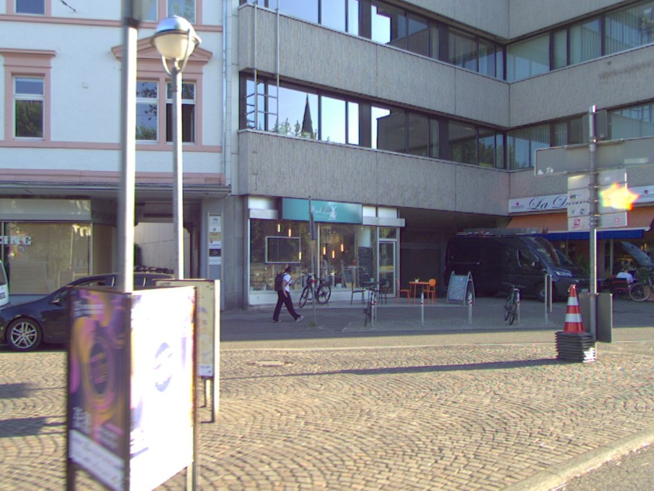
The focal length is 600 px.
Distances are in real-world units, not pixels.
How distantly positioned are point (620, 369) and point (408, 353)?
2933 mm

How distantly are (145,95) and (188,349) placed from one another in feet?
26.8

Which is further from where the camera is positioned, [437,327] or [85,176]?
[85,176]

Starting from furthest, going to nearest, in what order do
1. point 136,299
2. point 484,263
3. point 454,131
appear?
point 454,131, point 484,263, point 136,299

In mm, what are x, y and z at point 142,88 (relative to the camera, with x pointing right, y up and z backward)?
(-855, 702, -2686)

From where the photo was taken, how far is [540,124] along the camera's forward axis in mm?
28788

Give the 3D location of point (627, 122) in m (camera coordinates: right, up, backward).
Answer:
(11.82, 4.71, -26.15)

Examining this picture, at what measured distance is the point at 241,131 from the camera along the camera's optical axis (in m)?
19.2

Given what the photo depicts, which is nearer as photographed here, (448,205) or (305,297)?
(305,297)

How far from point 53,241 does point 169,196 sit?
3.88 metres

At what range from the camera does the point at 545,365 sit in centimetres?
911

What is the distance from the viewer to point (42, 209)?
677 inches

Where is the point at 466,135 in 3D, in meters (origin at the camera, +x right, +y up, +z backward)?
(6.85, 5.29, -31.46)

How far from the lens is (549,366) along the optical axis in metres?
9.00

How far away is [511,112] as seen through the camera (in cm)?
2873

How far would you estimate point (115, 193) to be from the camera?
17868 millimetres

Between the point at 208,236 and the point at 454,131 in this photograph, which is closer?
the point at 208,236

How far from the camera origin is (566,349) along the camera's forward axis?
9967 millimetres

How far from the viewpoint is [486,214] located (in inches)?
1142

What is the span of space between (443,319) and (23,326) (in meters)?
11.5

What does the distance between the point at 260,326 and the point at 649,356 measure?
8.41m

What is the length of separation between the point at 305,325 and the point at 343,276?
687 centimetres

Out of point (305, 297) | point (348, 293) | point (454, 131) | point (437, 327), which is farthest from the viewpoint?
point (454, 131)
